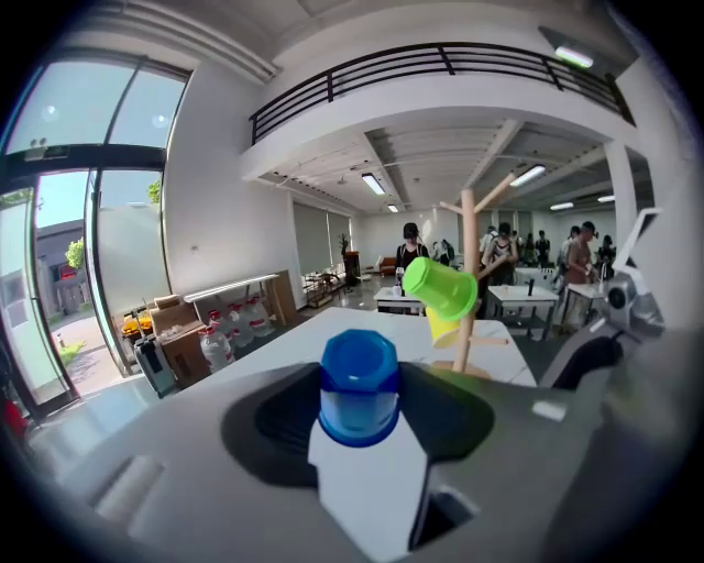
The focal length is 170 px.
Q1. the camera and the blue cup at pixel (360, 385) less than 150 millimeters apart?
A1. yes

Q2. How far off is the mug tree at pixel (470, 275) from point (466, 282)?
A2. about 18 millimeters

Q3. Given point (371, 266) and the mug tree at pixel (470, 275), return the one farther from the camera.
A3. point (371, 266)

Q4. Distance, point (440, 184) to the blue cup at pixel (360, 385)?
A4. about 4975 millimeters

